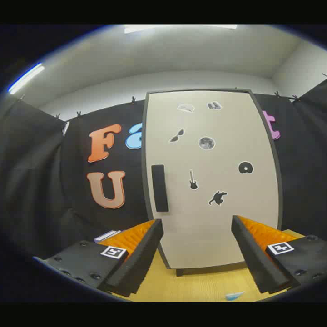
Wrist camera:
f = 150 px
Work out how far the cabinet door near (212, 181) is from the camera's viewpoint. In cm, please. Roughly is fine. 36 centimeters.
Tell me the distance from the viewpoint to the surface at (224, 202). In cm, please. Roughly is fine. 35 centimeters.
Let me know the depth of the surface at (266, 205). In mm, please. 318 millimeters.
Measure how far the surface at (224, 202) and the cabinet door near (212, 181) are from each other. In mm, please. 69 millimeters.
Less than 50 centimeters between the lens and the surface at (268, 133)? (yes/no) Yes.
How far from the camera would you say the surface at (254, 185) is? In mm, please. 337 millimeters.
